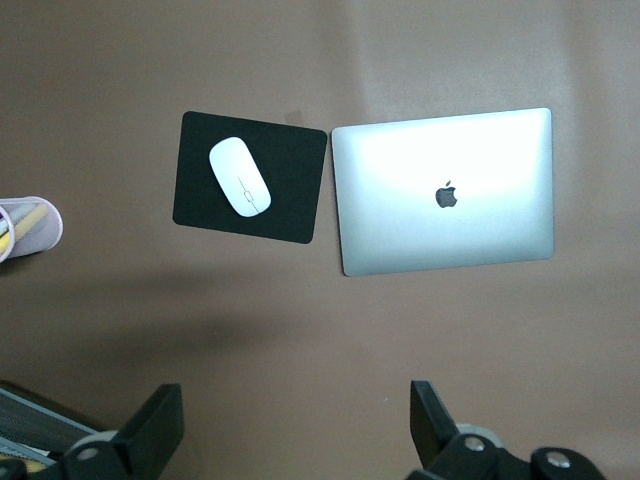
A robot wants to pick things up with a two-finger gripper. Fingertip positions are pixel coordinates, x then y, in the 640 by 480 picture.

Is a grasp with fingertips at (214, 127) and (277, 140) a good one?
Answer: No

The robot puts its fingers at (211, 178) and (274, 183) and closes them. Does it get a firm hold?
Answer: Yes

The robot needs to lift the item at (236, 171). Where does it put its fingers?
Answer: [[217, 189], [265, 165]]

